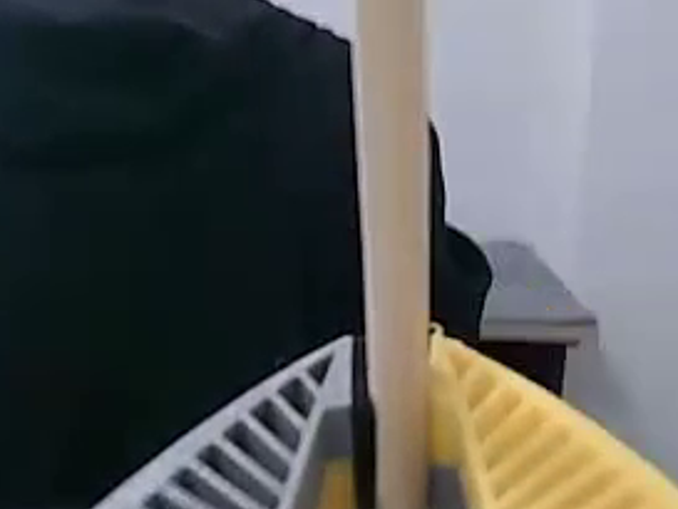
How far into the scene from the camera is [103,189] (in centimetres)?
57.9

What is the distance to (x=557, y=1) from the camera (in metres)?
1.564

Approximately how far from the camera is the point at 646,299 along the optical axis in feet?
4.804

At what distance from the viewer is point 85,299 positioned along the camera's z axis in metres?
0.579

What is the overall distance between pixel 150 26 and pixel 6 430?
211mm

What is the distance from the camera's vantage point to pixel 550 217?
63.30 inches

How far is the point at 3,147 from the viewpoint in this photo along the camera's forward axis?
57.0 centimetres

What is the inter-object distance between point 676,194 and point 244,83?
93.0 centimetres

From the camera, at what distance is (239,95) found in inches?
23.79

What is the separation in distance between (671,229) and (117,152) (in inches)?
39.12

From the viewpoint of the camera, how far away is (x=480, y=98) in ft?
5.253

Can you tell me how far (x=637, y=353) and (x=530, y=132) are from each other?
0.348m

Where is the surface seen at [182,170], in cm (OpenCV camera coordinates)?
(-8.0, -4.4, 59.0)

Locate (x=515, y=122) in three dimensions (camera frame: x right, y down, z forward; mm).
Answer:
(252, -188, 1598)

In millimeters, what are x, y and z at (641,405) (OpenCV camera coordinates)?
(406, 204, 1501)

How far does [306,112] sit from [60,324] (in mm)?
168

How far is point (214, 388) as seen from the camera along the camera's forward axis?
1.971 ft
